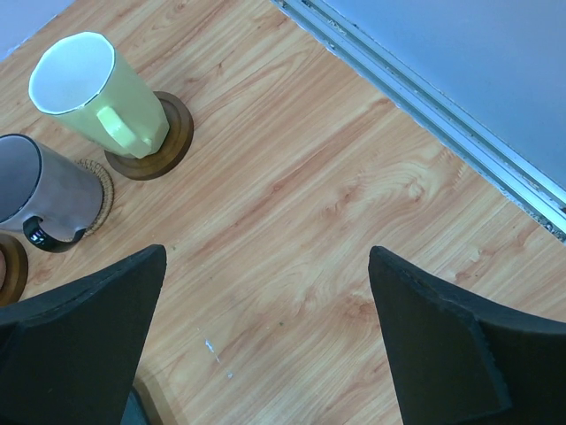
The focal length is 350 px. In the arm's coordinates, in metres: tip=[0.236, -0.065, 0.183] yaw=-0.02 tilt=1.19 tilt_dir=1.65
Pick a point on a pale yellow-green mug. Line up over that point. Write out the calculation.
Pale yellow-green mug: pixel (85, 86)
Going straight down, the gripper lands at: (315, 290)
Gap right in the image: about -0.183 m
Gap up in the image: about 0.166 m
Image right, in the arm's axes = (cos(yaw), sin(yaw)) = (cos(-0.02), sin(-0.02)) = (1.000, -0.020)
Image up, in the arm's axes = (-sin(yaw), cos(yaw)) = (0.020, 1.000)
Move = gap right * image right + gap up * image up = -0.183 * (1.000, -0.020) + 0.166 * (0.020, 1.000) = (-0.180, 0.170) m
Goal = tip + move = (0.236, -0.065) + (-0.180, 0.170) = (0.056, 0.105) m
Distance to move = sqrt((-0.180)^2 + 0.170^2) = 0.248 m
Lined up to begin with (within 0.02 m)? 0.248 >= 0.02, so no
